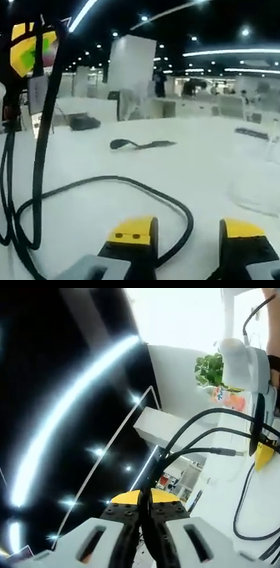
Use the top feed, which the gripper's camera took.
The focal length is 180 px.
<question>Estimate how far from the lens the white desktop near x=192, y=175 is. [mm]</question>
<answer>226 millimeters</answer>
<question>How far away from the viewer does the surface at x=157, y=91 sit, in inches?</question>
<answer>172.4 inches</answer>
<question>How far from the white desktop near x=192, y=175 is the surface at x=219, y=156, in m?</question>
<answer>0.102 meters</answer>
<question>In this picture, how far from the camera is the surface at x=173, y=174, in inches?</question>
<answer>9.1 inches</answer>
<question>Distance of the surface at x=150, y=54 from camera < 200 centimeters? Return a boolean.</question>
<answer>false</answer>
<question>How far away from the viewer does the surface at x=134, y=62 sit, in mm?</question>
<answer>4308 millimeters</answer>
